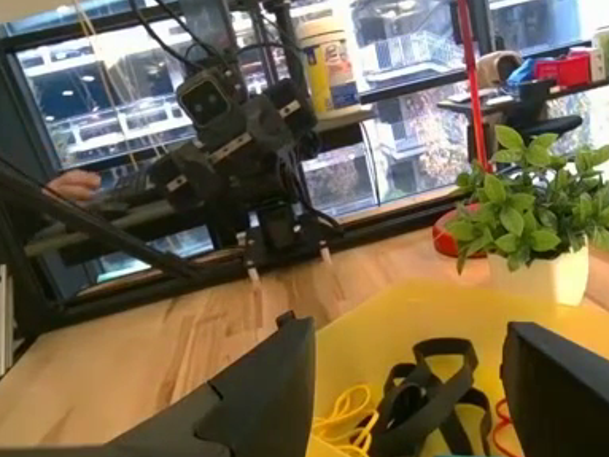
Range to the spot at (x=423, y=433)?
32.1 centimeters

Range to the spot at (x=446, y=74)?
304.3 centimeters

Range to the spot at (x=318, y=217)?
83.1 centimeters

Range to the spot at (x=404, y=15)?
297.8 centimeters

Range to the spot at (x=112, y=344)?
66.7 centimeters

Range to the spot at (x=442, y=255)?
66.8 centimeters

